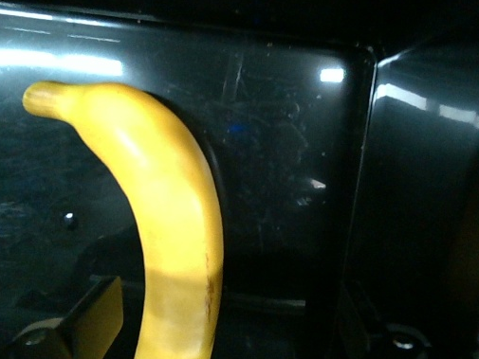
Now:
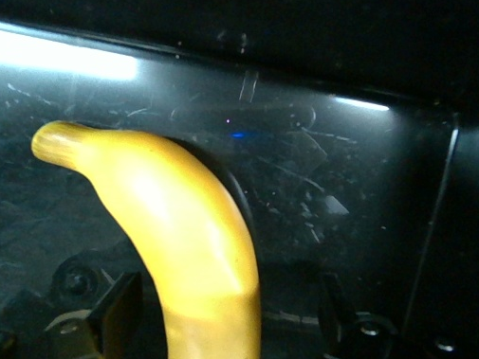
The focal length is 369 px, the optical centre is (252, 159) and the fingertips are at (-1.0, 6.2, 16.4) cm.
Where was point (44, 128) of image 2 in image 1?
[31, 86]
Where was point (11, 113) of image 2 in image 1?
[4, 78]
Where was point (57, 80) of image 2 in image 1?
[41, 49]
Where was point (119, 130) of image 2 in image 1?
[95, 86]
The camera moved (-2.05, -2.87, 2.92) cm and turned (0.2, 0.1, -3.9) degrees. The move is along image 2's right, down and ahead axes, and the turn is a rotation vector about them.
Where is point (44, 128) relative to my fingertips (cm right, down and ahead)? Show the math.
In image 1: (31, 86)
Lens distortion: small
Corrected for the turn = (31, 86) rotated by (-0.2, -0.1, 3.9) degrees = (36, 72)
Shift in y = 72 - 128 = -56 px
Pixels from centre = 72 - 159 = -87 px
Depth = (focal length * move down - pixels from centre * move ahead) / shift = (369 * (-2.87) - (-87) * 2.92) / (-56) = (-1059.03 - (-254.04)) / (-56) = -804.99 / (-56) = 14.4 cm
Right of the camera = (x - centre x) * depth / focal length = (44 - 252) * 14.4 / 369 = -8.1 cm
Down from the camera = (y - centre y) * depth / focal length = (128 - 159) * 14.4 / 369 = -1.2 cm
Offset = (right, down, depth) - fingertips = (-8.1, -1.2, 14.4) - (-1.0, 6.2, 16.4) = (-7.1, -7.4, -2.0) cm
Would closing now pinch that exact spot? no
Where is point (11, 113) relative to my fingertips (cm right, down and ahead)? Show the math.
In image 1: (4, 78)
Lens distortion: small
Corrected for the turn = (4, 78) rotated by (-0.2, -0.1, 3.9) degrees = (9, 63)
Shift in y = 63 - 113 = -50 px
Pixels from centre = 63 - 159 = -96 px
Depth = (focal length * move down - pixels from centre * move ahead) / shift = (369 * (-2.87) - (-96) * 2.92) / (-50) = (-1059.03 - (-280.32)) / (-50) = -778.71 / (-50) = 15.6 cm
Right of the camera = (x - centre x) * depth / focal length = (11 - 252) * 15.6 / 369 = -10.2 cm
Down from the camera = (y - centre y) * depth / focal length = (113 - 159) * 15.6 / 369 = -1.9 cm
Offset = (right, down, depth) - fingertips = (-10.2, -1.9, 15.6) - (-1.0, 6.2, 16.4) = (-9.2, -8.1, -0.8) cm
Would closing now pinch that exact spot? no
